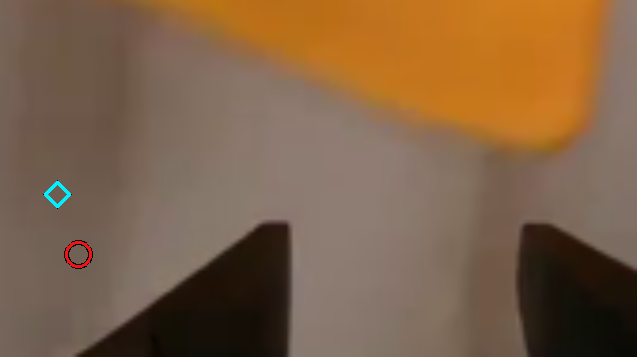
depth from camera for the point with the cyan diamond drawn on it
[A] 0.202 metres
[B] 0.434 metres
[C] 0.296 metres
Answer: A
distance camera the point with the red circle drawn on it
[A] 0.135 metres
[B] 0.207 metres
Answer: B
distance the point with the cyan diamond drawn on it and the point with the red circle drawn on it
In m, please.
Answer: 0.017 metres
